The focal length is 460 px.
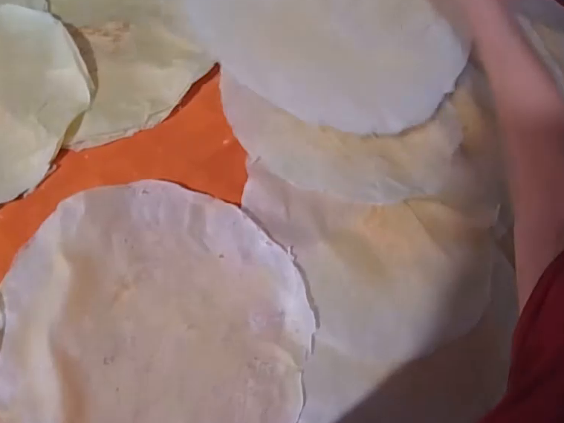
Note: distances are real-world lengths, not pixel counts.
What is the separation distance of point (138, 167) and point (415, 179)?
0.372m

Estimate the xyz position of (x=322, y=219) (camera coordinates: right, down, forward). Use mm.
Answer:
(48, 10, 549)

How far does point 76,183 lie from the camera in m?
0.511

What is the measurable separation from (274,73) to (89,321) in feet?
1.104

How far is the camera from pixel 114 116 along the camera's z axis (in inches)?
21.34

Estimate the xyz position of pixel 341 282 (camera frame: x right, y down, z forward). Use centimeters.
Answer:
(7.0, 8.0, 52.3)

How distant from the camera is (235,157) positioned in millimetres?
563

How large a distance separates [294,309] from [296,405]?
0.105 m

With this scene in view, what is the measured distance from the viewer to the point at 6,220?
18.38 inches

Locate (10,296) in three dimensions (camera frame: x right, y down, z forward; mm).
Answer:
(-295, 96, 433)

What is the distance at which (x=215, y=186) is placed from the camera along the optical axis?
1.772ft

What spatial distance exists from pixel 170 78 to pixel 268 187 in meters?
0.196

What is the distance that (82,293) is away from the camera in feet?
1.447

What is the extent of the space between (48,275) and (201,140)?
25.2 cm

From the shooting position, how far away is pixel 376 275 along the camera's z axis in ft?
1.746

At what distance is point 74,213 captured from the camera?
45.7 centimetres

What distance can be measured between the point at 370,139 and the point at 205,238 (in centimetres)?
26.9

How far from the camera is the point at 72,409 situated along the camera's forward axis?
0.386 meters
